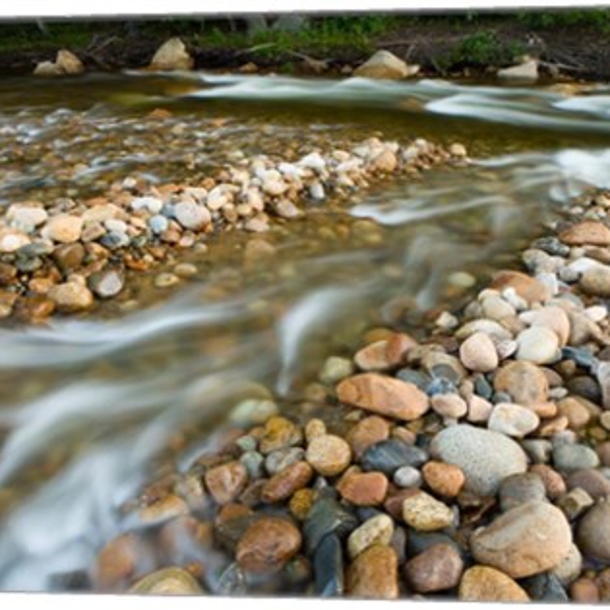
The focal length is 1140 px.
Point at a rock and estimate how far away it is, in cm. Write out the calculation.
Position in the image: (523, 541)
Opposite edges: (473, 552), (570, 529)
Span in the image = sqrt((570 - 473)^2 + (552 - 529)^2) = 100 px
Actual span ≈ 17.9 cm
Depth = focal length * actual span / span in the image = 1140 * 17.9 / 100 = 204.1 cm
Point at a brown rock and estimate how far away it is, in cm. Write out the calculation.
Position in the image: (384, 396)
Opposite edges: (337, 386), (428, 405)
Span in the image = sqrt((428 - 337)^2 + (405 - 386)^2) = 93 px
Actual span ≈ 18.2 cm
Depth = focal length * actual span / span in the image = 1140 * 18.2 / 93 = 223.1 cm
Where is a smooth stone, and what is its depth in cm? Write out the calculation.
Position in the image: (479, 456)
Opposite edges: (434, 438), (523, 471)
Span in the image = sqrt((523 - 434)^2 + (471 - 438)^2) = 95 px
Actual span ≈ 17.8 cm
Depth = focal length * actual span / span in the image = 1140 * 17.8 / 95 = 213.6 cm
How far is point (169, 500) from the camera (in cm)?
216.9
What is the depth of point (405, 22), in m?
2.362
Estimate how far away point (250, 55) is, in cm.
249.3
